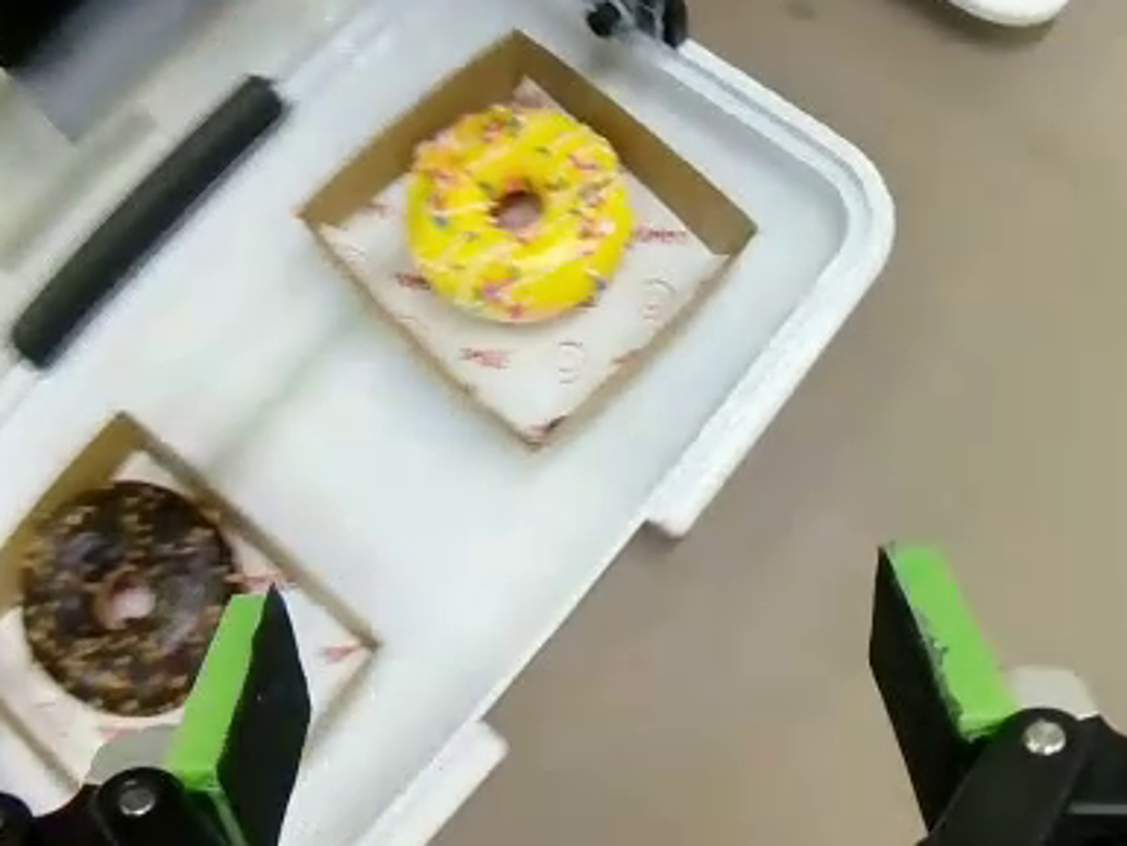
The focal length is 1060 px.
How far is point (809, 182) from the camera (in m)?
0.443
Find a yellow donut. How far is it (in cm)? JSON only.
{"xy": [510, 276], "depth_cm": 40.9}
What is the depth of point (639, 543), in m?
0.403
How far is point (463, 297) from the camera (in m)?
0.412
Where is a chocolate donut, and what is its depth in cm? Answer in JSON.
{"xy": [127, 575], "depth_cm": 36.6}
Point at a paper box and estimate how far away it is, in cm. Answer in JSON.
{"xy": [548, 373], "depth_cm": 42.7}
